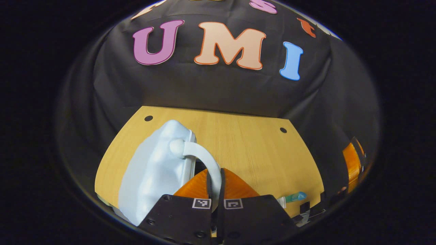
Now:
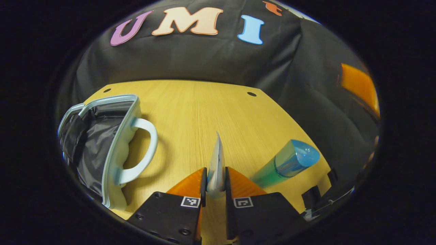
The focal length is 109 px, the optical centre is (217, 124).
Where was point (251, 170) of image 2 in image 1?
[278, 194]
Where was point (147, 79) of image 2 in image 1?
[190, 108]
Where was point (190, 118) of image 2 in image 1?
[246, 162]
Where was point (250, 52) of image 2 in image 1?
[287, 88]
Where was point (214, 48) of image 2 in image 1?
[257, 85]
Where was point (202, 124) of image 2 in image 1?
[254, 167]
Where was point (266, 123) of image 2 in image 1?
[290, 159]
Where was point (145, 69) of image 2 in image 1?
[189, 99]
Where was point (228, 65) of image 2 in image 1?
[266, 101]
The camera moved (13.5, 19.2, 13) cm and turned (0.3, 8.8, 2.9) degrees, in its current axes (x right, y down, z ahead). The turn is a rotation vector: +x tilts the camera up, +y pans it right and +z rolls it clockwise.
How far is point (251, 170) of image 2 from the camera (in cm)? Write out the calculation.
In image 1: (278, 194)
Lens distortion: too large to triangulate
Estimated depth ≈ 19.3 cm
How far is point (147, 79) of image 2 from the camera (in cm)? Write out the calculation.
In image 1: (190, 108)
Lens distortion: too large to triangulate
Estimated depth ≈ 47.8 cm
